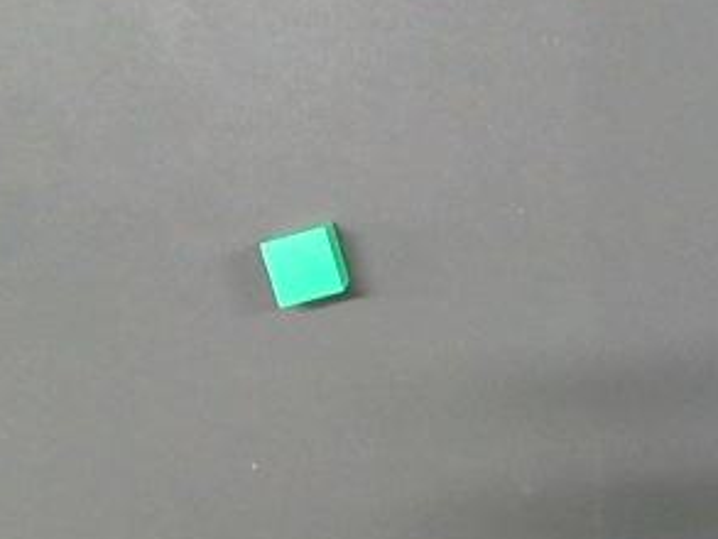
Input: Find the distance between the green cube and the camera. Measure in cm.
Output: About 49.6 cm
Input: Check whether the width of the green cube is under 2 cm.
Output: No
